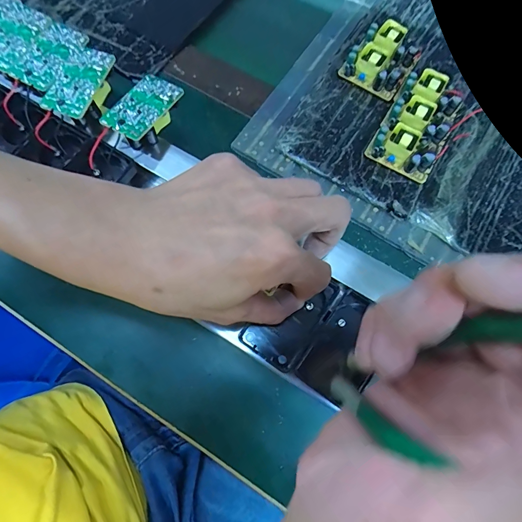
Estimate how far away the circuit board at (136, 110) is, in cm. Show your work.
Endpoints: (165, 80), (126, 138)
Actual size ≈ 5.7 cm
Apparent size = √((165 - 126)² + (138 - 80)²) = 70 px
Focal length ≈ 340 px
Depth = focal length × actual size / apparent size = 340 × 5.7 / 70 = 27.7 cm
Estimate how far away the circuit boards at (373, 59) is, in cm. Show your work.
Endpoints: (402, 24), (363, 89)
Actual size ≈ 8.1 cm
Apparent size = √((402 - 363)² + (89 - 24)²) = 76 px
Depth = focal length × actual size / apparent size = 340 × 8.1 / 76 = 36.2 cm
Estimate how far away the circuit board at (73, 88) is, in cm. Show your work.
Endpoints: (91, 48), (55, 112)
Actual size ≈ 5.9 cm
Apparent size = √((91 - 55)² + (112 - 48)²) = 73 px
Depth = focal length × actual size / apparent size = 340 × 5.9 / 73 = 27.5 cm
